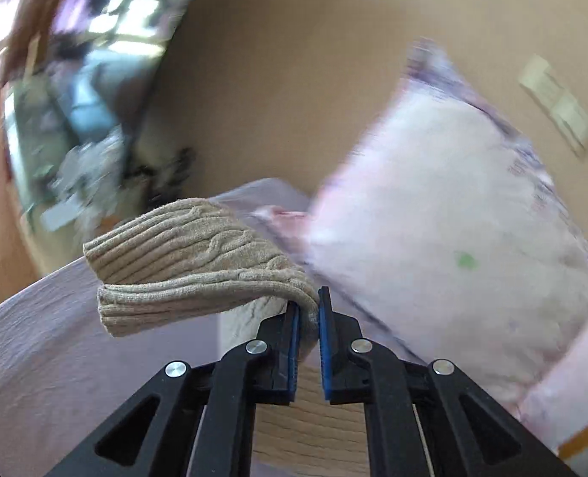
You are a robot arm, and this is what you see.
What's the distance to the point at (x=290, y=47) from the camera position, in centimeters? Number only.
40.2
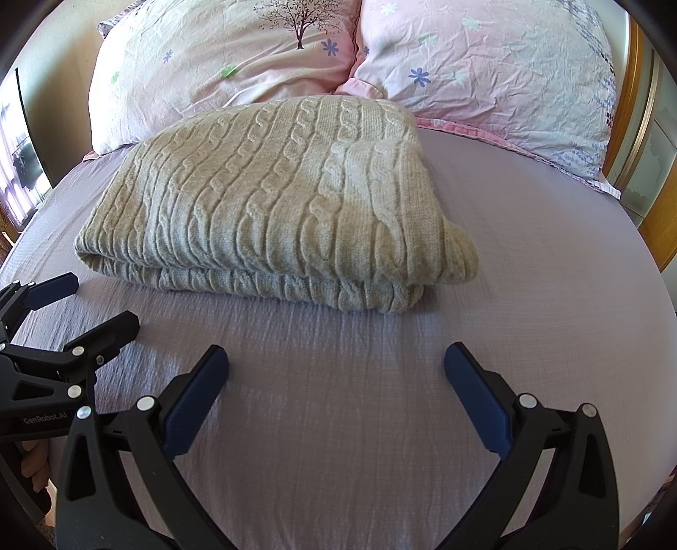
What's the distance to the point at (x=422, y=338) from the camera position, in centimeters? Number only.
11.9
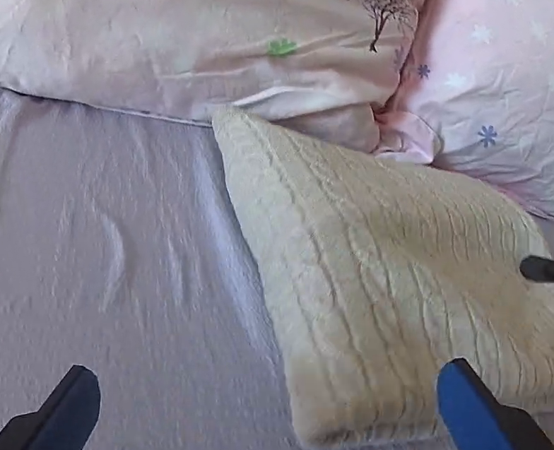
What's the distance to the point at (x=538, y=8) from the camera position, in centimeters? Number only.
35.4
